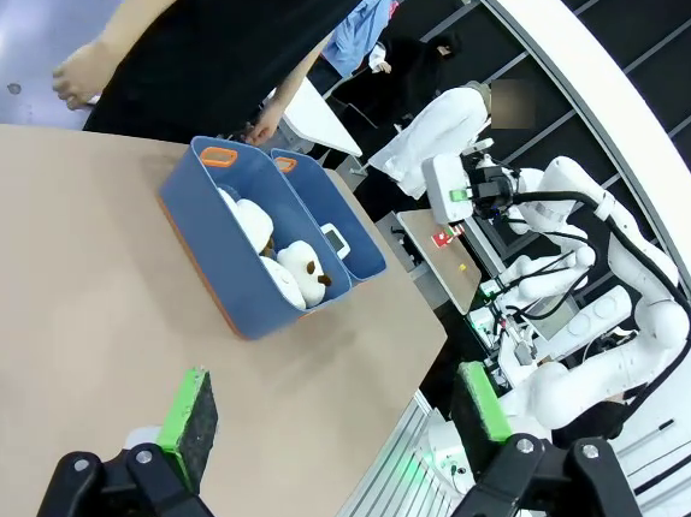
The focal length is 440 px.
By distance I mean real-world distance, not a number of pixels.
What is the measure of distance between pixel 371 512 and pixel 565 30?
4584 mm

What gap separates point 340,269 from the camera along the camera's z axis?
26.34 inches

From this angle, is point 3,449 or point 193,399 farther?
point 3,449

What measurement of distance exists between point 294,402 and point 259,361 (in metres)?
0.07

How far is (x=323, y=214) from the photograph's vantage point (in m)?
0.89

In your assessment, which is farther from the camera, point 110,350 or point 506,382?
point 506,382

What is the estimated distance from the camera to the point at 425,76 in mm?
3162

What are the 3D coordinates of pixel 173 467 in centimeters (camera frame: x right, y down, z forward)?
(-4.1, 5.0, 9.0)

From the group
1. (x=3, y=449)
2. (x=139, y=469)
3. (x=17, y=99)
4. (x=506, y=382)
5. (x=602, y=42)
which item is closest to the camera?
(x=139, y=469)

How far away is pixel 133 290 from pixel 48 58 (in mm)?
2084

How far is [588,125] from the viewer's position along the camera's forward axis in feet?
12.27

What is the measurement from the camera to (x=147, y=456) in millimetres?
92

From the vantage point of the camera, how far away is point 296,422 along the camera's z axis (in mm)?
522

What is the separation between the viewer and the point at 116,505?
8.6 centimetres

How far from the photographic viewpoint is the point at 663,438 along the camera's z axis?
8.031 feet

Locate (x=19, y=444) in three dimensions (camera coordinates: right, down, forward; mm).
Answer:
(-248, 142, 244)

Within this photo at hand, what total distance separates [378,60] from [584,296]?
310.1cm

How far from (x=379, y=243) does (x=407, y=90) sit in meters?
2.39

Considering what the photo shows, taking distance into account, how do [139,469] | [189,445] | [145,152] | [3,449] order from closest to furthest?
1. [139,469]
2. [189,445]
3. [3,449]
4. [145,152]

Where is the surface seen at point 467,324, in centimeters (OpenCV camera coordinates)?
(59.3, 31.7, 204.6)

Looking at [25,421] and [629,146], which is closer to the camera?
[25,421]

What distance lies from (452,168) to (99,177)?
625 mm

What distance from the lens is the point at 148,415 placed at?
0.36m
